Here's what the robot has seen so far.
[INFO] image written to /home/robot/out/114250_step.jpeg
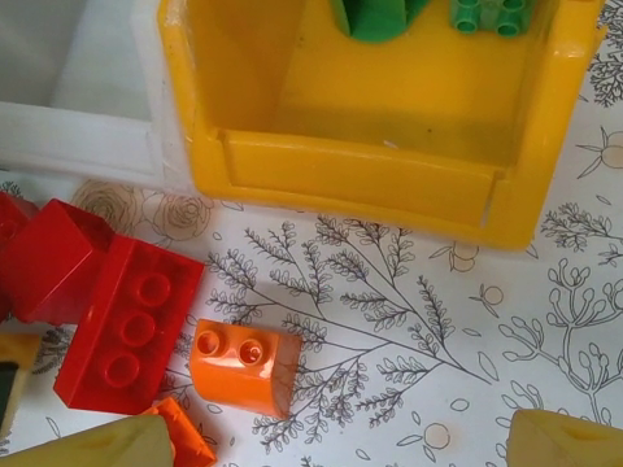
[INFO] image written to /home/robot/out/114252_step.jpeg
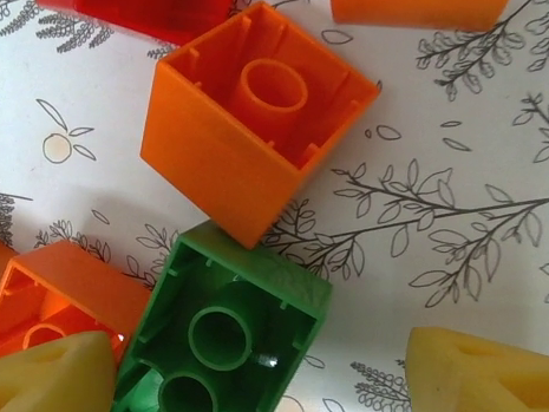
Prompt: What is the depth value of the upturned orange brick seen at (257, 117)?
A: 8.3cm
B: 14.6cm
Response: A

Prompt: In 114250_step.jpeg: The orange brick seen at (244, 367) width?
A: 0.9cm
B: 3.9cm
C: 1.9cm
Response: B

